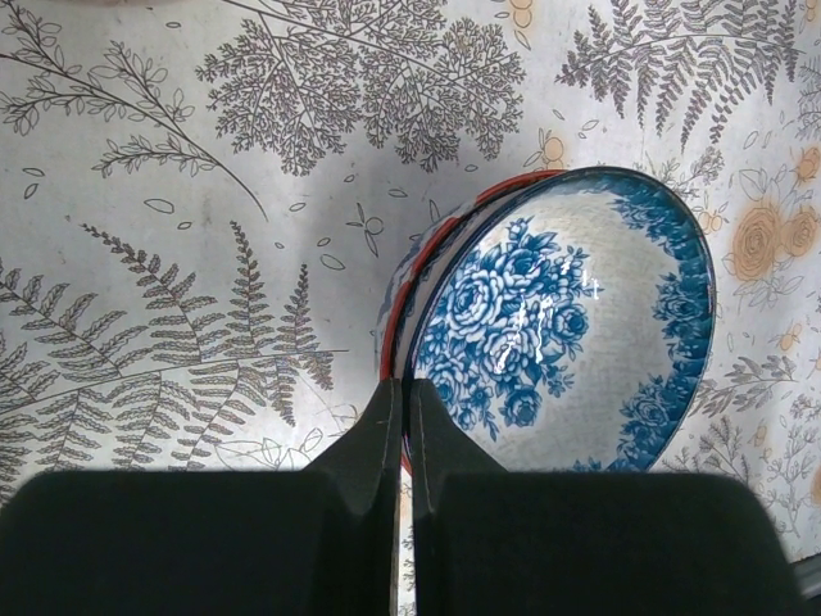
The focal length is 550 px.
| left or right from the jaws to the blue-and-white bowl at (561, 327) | right |
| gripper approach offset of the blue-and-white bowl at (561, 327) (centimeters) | 4.7 |
